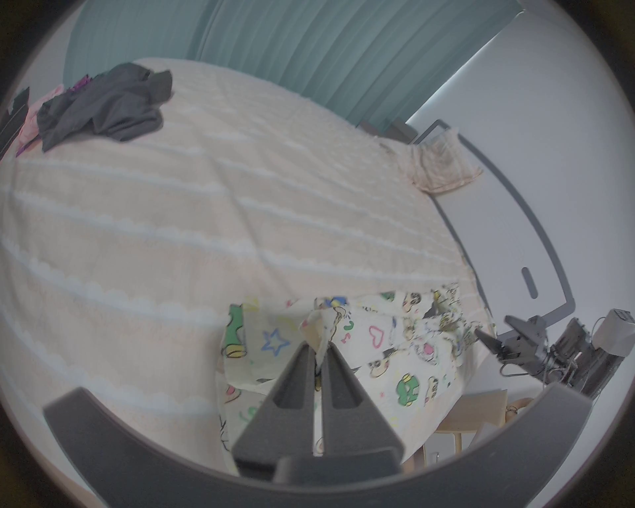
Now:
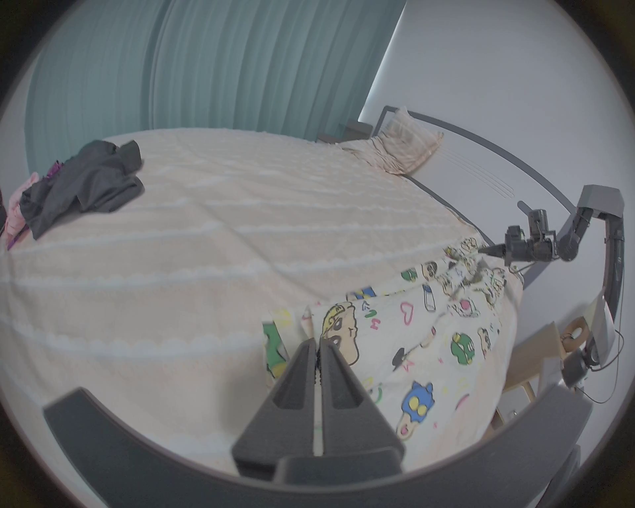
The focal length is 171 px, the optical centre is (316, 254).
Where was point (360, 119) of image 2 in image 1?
[408, 122]
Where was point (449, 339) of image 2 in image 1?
[399, 377]
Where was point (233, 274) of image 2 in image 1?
[219, 247]
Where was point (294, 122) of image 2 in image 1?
[342, 99]
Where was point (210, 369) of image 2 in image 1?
[171, 335]
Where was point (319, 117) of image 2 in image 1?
[369, 104]
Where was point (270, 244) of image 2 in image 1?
[266, 226]
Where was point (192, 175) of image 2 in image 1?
[215, 124]
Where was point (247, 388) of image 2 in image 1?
[199, 362]
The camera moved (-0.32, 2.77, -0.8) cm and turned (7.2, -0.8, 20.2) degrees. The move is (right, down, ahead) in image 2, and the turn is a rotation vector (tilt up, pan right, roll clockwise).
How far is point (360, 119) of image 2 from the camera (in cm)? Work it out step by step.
In image 1: (408, 122)
Lens distortion: too large to triangulate
Estimated depth ≈ 135.7 cm
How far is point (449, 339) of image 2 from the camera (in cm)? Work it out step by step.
In image 1: (399, 377)
Lens distortion: too large to triangulate
Estimated depth ≈ 17.1 cm
